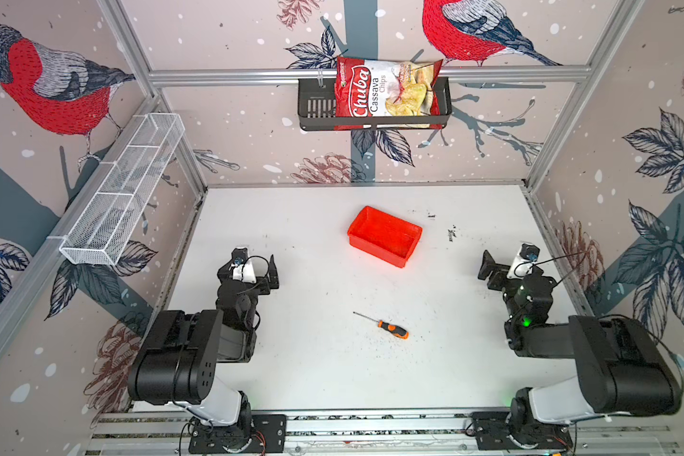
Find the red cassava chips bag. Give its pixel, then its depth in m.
(365, 87), 0.890 m
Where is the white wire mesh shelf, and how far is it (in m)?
(133, 175), 0.827 m
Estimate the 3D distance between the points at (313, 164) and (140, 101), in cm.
53.7
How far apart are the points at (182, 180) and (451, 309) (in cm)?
95.3
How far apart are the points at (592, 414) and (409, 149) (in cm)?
86.0
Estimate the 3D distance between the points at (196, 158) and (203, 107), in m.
0.20
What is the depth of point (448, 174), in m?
1.26
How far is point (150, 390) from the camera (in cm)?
44.5
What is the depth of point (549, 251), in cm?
107.3
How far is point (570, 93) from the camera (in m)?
1.00
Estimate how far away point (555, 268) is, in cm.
101.9
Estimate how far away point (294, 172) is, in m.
1.24
